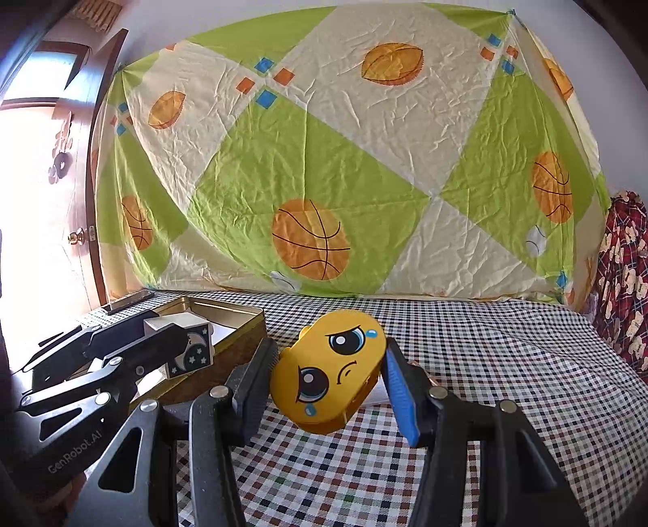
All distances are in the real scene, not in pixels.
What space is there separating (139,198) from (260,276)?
0.432 m

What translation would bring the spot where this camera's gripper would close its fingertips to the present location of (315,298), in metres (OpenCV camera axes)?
(-0.026, 0.005, 0.397)

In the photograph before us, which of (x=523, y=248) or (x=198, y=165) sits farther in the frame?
(x=198, y=165)

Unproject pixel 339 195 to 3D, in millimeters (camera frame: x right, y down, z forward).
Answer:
(23, -155, 442)

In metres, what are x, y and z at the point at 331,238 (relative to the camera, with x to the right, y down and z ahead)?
(0.007, -0.076, 0.467)

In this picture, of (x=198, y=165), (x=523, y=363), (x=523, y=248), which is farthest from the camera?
(x=198, y=165)

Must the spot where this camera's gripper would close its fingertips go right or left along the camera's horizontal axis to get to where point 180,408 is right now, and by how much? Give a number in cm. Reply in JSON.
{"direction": "left", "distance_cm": 5.2}

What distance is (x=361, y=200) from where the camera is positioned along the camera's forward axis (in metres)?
0.439

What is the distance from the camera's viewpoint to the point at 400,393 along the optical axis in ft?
0.275

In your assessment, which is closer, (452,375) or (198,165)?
(452,375)

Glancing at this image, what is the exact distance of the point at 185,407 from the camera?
6.9 cm

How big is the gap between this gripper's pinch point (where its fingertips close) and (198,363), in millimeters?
83

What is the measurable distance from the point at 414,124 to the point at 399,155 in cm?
7.3

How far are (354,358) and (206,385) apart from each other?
20.8 centimetres

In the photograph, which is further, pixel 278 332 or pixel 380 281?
pixel 380 281

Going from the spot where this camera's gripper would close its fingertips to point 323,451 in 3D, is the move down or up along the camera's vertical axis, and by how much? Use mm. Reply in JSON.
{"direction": "down", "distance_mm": 108}

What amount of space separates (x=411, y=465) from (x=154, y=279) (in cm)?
70.2

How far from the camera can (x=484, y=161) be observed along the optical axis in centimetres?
37.2

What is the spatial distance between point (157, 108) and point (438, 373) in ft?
2.781

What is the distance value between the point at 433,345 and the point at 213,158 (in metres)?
0.554

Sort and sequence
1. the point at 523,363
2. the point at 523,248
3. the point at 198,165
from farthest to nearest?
1. the point at 198,165
2. the point at 523,248
3. the point at 523,363

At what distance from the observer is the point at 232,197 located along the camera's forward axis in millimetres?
477

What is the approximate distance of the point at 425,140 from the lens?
1.270ft

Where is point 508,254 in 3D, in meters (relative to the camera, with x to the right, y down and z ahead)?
(0.367, -0.050, 0.406)

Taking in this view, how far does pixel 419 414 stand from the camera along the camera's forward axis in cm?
6.7

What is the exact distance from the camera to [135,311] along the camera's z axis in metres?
0.457

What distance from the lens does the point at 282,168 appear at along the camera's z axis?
0.444 meters
